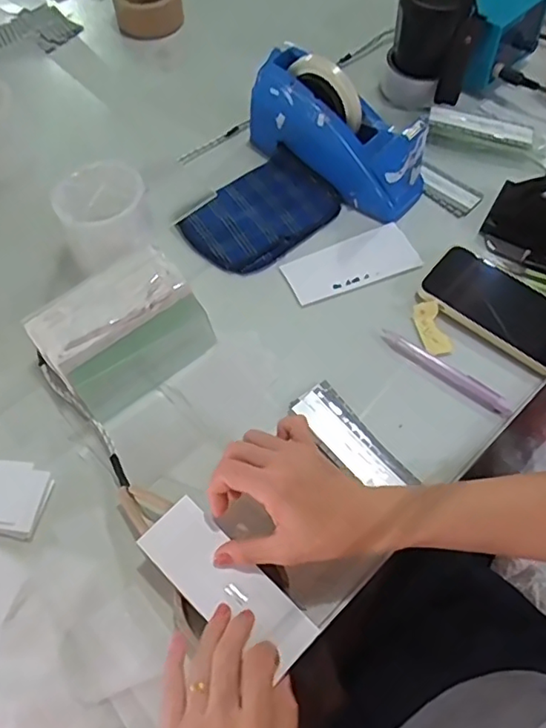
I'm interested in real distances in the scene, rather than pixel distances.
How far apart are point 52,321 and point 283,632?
32.7 centimetres

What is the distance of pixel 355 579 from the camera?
1.555 ft

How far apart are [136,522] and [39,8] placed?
31.79 inches

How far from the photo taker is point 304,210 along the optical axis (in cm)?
67.3

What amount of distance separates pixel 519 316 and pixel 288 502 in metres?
0.342

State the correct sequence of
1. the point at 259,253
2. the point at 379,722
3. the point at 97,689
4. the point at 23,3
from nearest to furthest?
the point at 97,689 < the point at 379,722 < the point at 259,253 < the point at 23,3

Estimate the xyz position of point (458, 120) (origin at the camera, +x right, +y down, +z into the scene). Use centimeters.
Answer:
(22.7, -29.8, 71.8)

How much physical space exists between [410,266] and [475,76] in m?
0.299

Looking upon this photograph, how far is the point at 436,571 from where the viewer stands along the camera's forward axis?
0.559 metres

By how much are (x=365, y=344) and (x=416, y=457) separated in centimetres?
12.4

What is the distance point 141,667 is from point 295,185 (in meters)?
0.520

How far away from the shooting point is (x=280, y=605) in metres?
0.429

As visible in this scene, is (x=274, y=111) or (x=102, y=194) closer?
(x=102, y=194)

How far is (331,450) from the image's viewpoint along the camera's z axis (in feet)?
1.725

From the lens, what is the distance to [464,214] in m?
0.668

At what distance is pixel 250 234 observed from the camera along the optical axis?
0.647m

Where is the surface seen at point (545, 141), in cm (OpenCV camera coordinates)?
(33.4, -27.3, 71.8)

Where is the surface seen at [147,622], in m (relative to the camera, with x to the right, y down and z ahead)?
(-0.098, 0.203, 0.450)

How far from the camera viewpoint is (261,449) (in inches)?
17.39

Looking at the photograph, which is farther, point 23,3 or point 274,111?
point 23,3

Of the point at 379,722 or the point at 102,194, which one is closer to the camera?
the point at 379,722

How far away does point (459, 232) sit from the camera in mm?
651

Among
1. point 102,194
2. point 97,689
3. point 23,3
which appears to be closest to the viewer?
point 97,689
